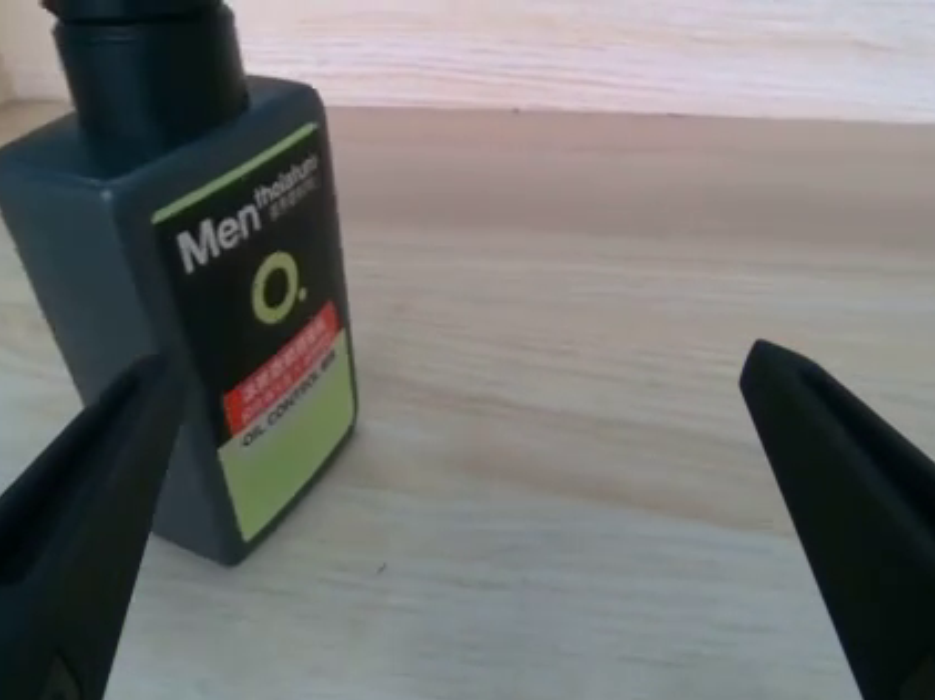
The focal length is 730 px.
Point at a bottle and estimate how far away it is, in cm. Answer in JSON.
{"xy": [165, 191], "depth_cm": 13.2}
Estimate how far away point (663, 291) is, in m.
0.28
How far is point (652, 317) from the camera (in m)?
0.27
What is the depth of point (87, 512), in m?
0.09
